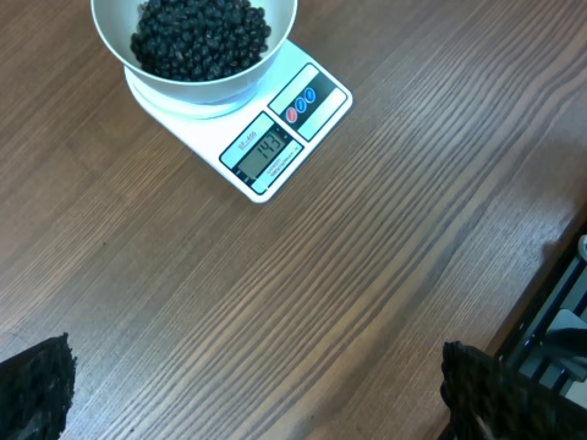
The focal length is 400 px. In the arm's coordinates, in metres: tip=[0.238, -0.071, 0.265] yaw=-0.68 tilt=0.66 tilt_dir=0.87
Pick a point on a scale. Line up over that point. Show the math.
Scale: at (265, 149)
Where the gripper would land: (260, 317)
Offset right in the picture ~ 0.004 m
Offset up in the picture ~ 0.159 m
Picture right, in the arm's axes = (cos(yaw), sin(yaw)) = (cos(-0.68), sin(-0.68)) = (0.778, -0.629)
Picture up, in the arm's axes = (-sin(yaw), cos(yaw)) = (0.629, 0.778)
Move = offset right * picture right + offset up * picture up = 0.004 * (0.778, -0.629) + 0.159 * (0.629, 0.778) = (0.103, 0.121) m
Target = tip + move = (0.238, -0.071) + (0.103, 0.121) = (0.341, 0.050) m
Length of the move = sqrt(0.103**2 + 0.121**2) = 0.159 m
Lined up already (within 0.02 m)? 0.159 >= 0.02, so no
